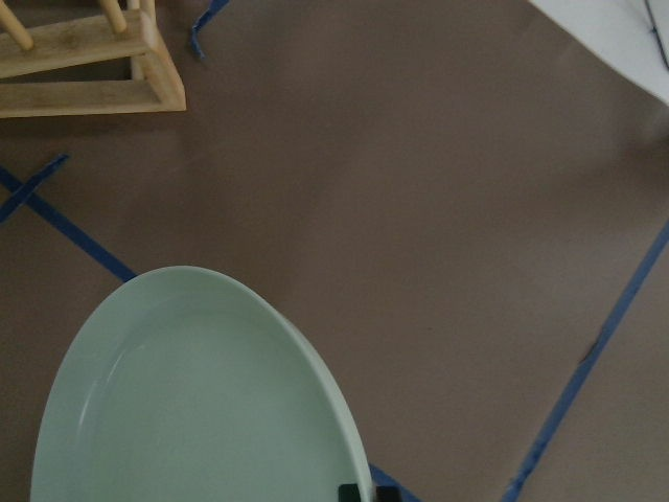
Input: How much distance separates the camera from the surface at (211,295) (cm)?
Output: 22.1
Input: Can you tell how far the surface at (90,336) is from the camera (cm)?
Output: 24.2
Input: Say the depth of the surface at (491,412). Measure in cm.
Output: 35.9
